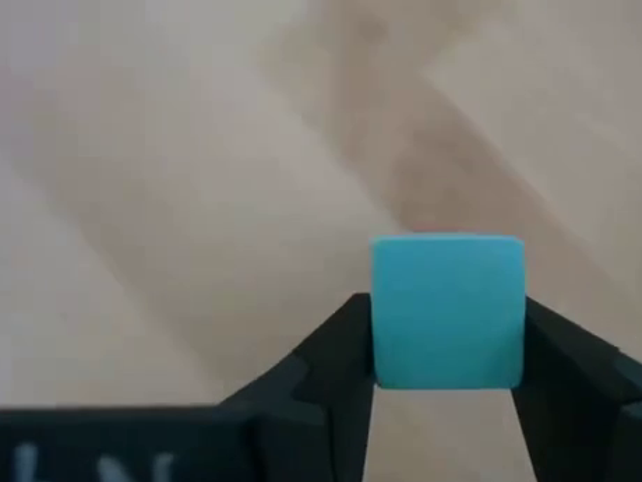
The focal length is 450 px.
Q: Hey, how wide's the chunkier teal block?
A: approximately 28mm
